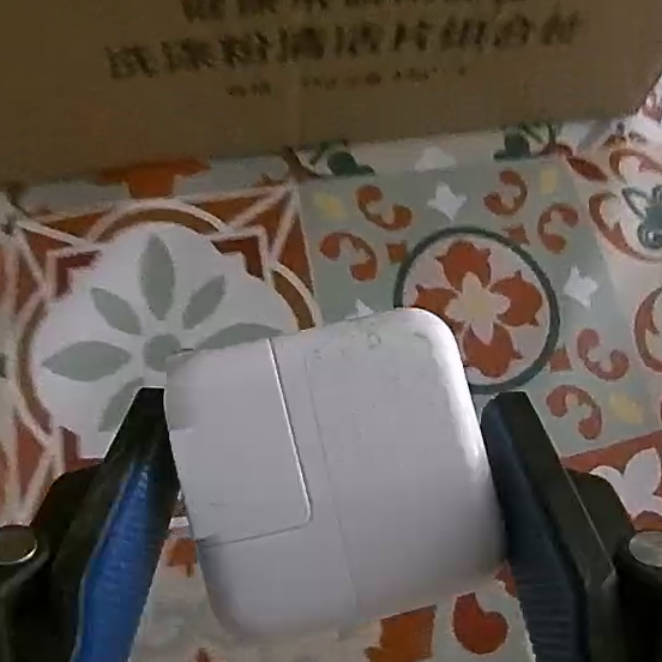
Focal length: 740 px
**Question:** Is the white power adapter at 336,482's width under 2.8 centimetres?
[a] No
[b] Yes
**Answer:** a

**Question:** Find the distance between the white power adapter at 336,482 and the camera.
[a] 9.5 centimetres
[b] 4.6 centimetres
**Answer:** a

